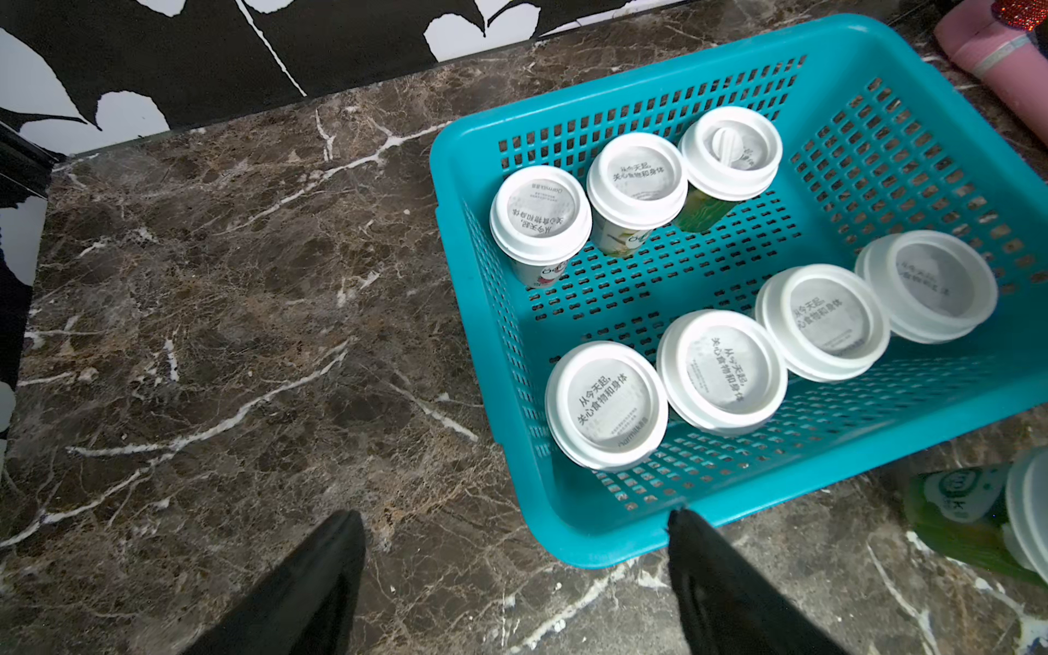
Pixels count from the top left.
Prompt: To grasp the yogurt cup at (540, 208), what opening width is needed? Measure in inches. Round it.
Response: 3 in

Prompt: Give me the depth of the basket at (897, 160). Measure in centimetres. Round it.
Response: 28 cm

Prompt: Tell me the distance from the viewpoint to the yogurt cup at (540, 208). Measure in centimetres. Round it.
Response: 26 cm

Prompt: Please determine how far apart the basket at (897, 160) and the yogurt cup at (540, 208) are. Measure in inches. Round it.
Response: 11 in

